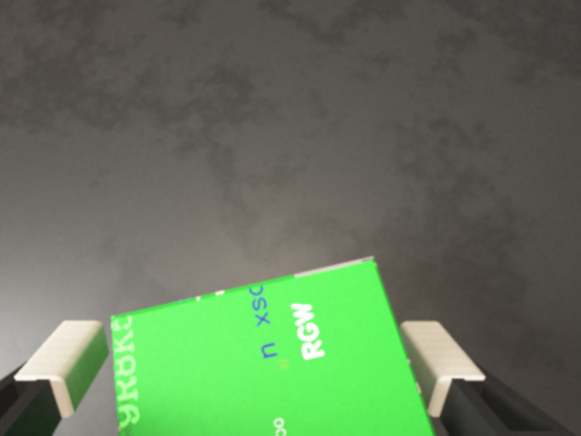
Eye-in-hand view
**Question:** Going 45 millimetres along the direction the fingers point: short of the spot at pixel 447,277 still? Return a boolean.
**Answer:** false

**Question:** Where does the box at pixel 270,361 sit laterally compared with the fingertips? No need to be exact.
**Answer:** right by 4 millimetres

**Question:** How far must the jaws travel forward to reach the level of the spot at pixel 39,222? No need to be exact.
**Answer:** 49 millimetres

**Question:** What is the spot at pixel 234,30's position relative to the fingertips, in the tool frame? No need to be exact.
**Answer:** left by 9 millimetres, then up by 91 millimetres, then forward by 103 millimetres

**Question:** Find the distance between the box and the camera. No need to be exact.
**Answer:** 56 millimetres

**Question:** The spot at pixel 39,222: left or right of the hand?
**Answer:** left

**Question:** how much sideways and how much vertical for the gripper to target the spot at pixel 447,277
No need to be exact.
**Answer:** right by 67 millimetres, then up by 2 millimetres

